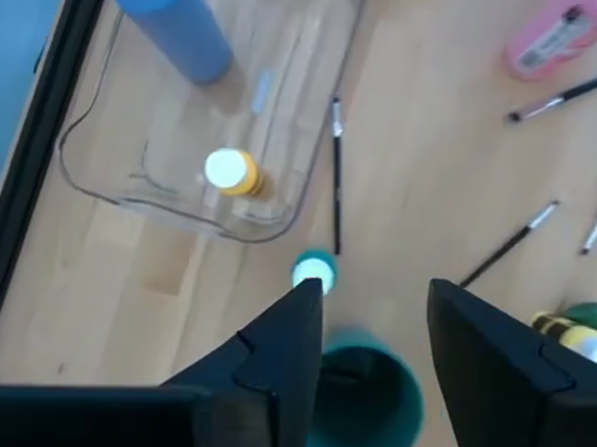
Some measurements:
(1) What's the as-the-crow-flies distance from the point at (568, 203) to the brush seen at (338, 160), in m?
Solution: 0.213 m
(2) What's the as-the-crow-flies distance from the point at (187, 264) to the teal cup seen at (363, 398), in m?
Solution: 0.191 m
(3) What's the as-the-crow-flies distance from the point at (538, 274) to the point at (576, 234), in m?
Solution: 0.050 m
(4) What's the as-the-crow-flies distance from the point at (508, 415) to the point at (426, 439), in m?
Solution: 0.385 m
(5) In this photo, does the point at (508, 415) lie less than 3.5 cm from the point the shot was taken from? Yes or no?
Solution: no
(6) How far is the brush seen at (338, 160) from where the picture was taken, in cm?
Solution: 40.8 cm
